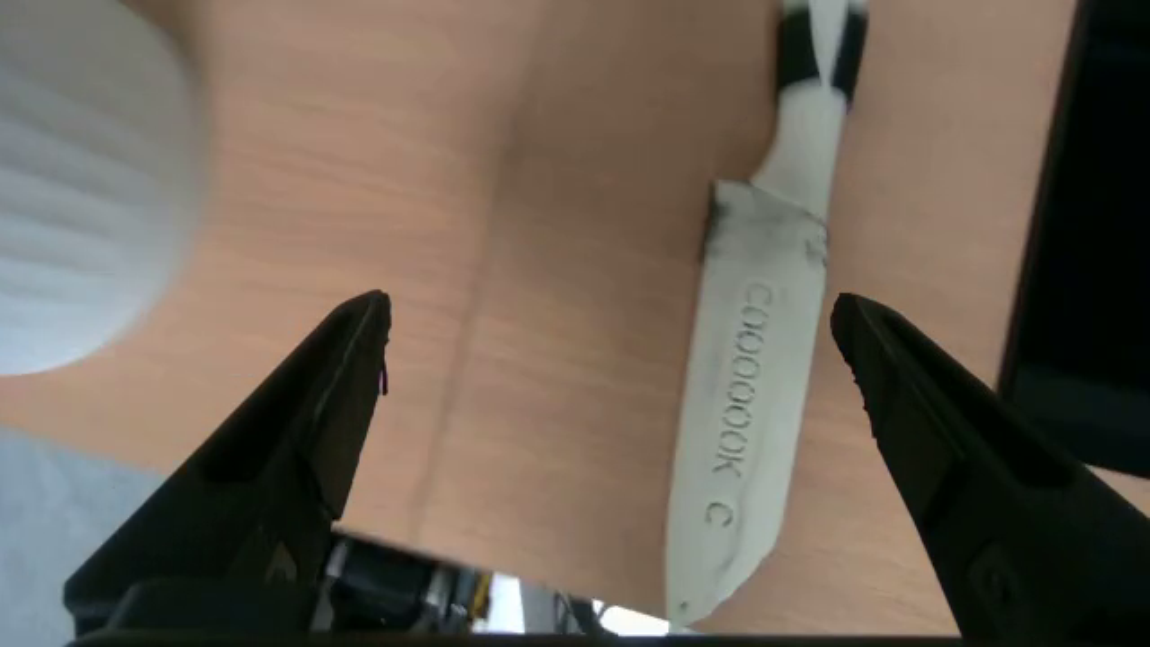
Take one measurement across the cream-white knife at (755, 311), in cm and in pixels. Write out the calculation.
Real size: about 4.7 cm
Endpoints: (698, 303), (818, 321)
Size in the image = sqrt((818 - 698)^2 + (321 - 303)^2) = 121 px
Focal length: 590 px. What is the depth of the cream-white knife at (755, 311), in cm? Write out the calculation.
Distance from the camera = focal length * real size / size in the image = 590 * 4.7 / 121 = 22.9 cm
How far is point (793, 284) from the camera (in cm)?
23.1
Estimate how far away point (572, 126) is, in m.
0.251
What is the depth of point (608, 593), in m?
0.234
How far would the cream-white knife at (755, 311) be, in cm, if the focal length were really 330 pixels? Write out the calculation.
Distance from the camera = focal length * real size / size in the image = 330 * 4.7 / 121 = 12.8 cm
